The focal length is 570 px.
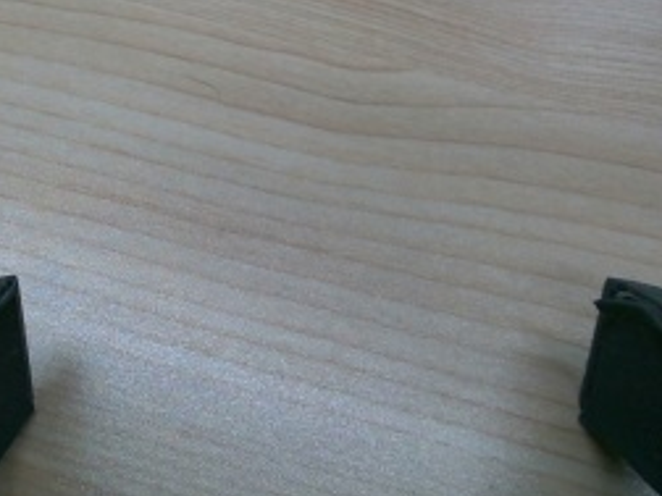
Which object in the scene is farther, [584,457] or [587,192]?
[587,192]

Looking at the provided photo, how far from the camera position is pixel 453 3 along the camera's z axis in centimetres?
14.5

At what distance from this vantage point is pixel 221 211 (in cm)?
11.1

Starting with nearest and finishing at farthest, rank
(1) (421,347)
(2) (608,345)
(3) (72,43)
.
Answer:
(2) (608,345)
(1) (421,347)
(3) (72,43)

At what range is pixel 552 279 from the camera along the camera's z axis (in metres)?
0.113

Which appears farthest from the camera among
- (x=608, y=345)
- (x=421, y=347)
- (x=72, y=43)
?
(x=72, y=43)

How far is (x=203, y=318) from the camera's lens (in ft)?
0.330

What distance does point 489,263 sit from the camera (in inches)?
4.43

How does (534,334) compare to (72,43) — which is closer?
(534,334)

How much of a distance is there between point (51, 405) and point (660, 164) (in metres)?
0.128

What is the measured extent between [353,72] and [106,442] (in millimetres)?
93

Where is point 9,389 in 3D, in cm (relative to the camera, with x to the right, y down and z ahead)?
(-4.4, 1.9, 7.2)

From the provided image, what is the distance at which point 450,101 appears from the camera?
13.0 centimetres

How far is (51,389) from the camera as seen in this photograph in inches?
3.60

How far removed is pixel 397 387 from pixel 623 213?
5.9 cm

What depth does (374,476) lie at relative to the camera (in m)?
0.092

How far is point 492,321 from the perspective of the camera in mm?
107

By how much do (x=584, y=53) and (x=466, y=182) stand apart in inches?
1.92

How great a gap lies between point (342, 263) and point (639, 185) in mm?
64

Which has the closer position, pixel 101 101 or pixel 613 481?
pixel 613 481

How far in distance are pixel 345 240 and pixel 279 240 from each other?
1.3 cm

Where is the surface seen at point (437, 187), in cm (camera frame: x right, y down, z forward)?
(2.1, -1.2, 11.9)

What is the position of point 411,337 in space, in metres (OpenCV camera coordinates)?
(0.014, 0.016, 0.104)
